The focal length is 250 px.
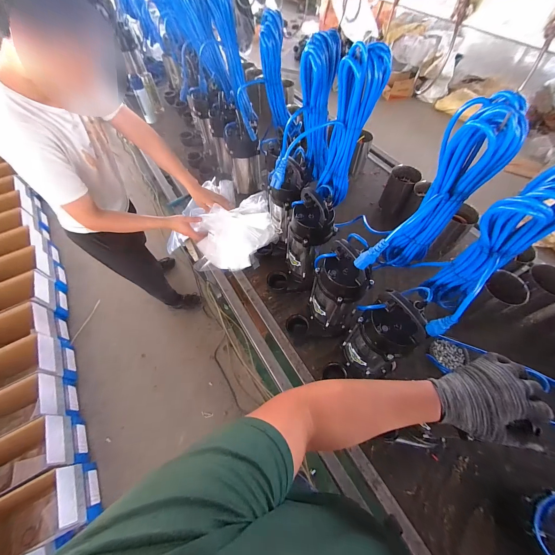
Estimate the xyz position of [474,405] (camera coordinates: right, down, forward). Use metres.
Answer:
(0.307, 0.200, 0.394)

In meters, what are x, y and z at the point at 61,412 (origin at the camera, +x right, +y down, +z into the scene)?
(-1.094, 0.686, 1.282)

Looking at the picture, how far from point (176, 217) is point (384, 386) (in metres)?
0.89

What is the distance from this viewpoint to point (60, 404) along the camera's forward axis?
1312 mm

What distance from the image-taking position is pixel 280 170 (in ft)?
1.86

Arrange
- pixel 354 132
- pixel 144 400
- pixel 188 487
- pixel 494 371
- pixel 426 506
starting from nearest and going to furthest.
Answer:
pixel 188 487 → pixel 494 371 → pixel 354 132 → pixel 426 506 → pixel 144 400

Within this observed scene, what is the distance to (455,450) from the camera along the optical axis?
0.70 meters

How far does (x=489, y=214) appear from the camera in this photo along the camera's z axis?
33.8 centimetres

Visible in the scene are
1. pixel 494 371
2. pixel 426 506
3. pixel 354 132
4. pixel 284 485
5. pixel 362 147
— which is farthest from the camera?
pixel 362 147

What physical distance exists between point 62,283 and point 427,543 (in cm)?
229.1

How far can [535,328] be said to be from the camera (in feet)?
3.00

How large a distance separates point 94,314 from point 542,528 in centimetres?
220.6

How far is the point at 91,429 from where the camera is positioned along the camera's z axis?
1403 mm

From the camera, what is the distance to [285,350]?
0.84m

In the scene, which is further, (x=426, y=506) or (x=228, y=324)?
(x=228, y=324)

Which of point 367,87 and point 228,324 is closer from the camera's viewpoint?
point 367,87

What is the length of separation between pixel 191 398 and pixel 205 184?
1.20 m

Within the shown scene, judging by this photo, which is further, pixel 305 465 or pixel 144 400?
pixel 144 400

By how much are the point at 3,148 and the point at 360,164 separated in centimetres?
132.5

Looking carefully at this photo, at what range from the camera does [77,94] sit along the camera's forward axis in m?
0.83

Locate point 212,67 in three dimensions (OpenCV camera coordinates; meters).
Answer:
(-0.247, -0.793, 0.956)

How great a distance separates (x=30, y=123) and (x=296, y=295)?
898 mm

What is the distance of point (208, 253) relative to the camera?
982 mm
